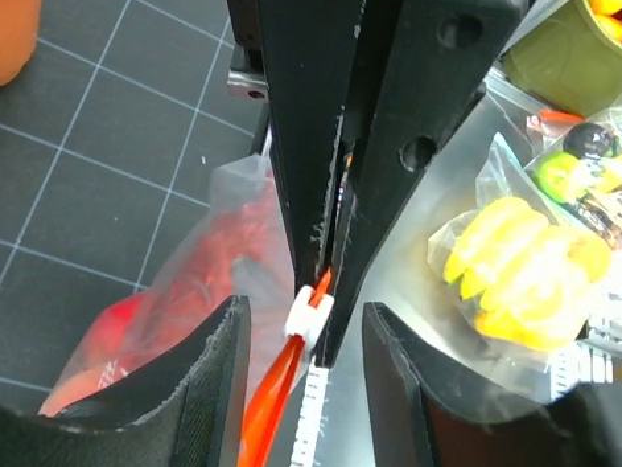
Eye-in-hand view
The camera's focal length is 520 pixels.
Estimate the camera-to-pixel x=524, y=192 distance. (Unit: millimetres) 696
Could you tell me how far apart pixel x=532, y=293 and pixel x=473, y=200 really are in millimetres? 179
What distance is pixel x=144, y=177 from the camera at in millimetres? 529
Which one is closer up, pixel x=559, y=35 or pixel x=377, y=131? pixel x=377, y=131
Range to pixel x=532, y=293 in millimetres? 602
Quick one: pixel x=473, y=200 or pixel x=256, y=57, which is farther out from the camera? pixel x=473, y=200
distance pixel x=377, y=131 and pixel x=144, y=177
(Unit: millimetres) 451
